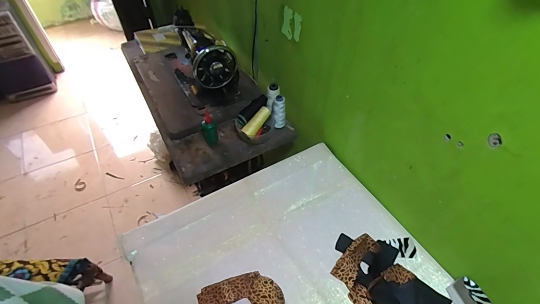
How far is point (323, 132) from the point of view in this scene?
899 millimetres

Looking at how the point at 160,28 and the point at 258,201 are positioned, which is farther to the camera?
the point at 160,28

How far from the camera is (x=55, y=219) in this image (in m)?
1.516

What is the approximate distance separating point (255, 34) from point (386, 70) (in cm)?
55.0

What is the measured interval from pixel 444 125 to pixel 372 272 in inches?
13.76

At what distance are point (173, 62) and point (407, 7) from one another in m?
0.916

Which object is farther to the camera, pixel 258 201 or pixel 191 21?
pixel 191 21

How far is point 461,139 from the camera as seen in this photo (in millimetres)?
502

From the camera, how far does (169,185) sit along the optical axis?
67.38 inches

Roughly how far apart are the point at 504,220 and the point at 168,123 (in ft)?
2.857

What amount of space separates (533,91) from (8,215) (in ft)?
6.896

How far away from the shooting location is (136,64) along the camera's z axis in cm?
118.8

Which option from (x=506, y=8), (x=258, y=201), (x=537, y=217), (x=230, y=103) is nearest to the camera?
(x=506, y=8)

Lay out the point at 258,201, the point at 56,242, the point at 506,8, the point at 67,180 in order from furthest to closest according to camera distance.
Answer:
the point at 67,180 > the point at 56,242 > the point at 258,201 > the point at 506,8

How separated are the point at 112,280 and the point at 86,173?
706 millimetres

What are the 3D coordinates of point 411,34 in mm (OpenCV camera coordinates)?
(249, -208, 513)

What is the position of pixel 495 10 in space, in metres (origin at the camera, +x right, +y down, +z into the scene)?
(0.299, -0.187, 0.385)

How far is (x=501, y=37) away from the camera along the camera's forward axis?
0.393 meters

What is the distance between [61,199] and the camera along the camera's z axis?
5.268ft

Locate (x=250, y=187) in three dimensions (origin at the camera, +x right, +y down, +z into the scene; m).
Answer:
(-0.055, 0.097, 0.798)

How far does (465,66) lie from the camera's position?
45.3 cm

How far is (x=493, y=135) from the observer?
452mm

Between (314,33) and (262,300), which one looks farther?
(314,33)
